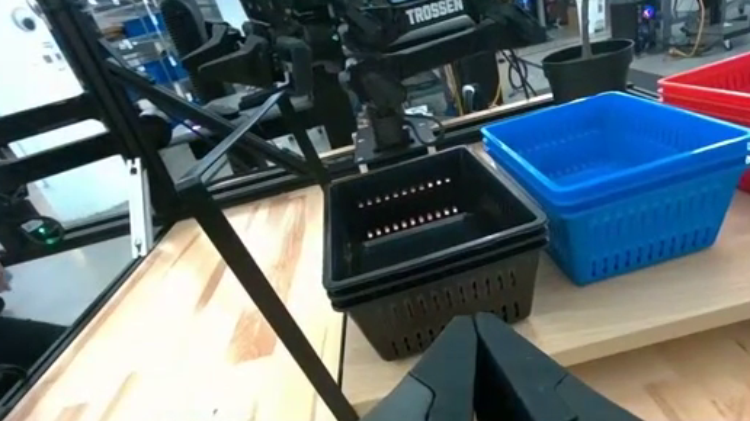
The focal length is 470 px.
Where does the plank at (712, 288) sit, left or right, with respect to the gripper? I'd say right.
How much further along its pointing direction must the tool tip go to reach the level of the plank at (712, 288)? 14.6 cm in the pointing direction.
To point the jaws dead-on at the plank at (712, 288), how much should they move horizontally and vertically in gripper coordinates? Move 15.2 cm to the right and 5.5 cm down.
